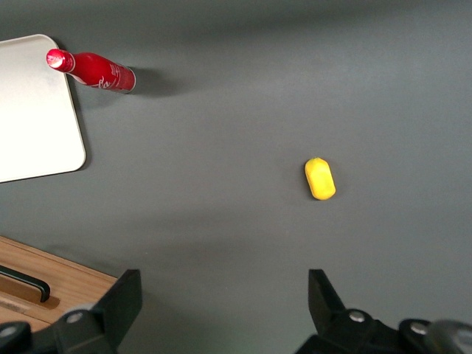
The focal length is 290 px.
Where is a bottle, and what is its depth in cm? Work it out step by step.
Pixel: (96, 71)
Edge pixels: (84, 84), (97, 54)
Size in the image = sqrt((97 - 84)^2 + (84 - 54)^2) = 33 px
Actual size: about 5.2 cm
Distance from the camera = focal length * actual size / size in the image = 290 * 5.2 / 33 = 45.7 cm
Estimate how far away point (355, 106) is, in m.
0.539
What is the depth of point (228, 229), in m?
0.597
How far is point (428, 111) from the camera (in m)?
0.534
